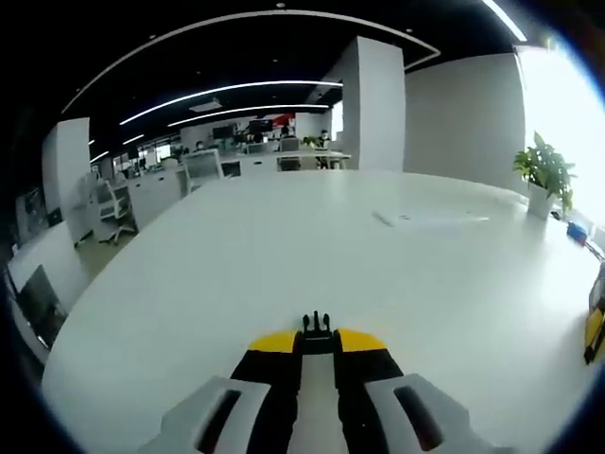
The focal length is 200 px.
depth at the white table near (x=236, y=255): 9 inches.
depth at point (x=442, y=375): 3 inches.
depth at point (x=311, y=127): 184 inches.
depth at point (x=264, y=407): 2 inches.
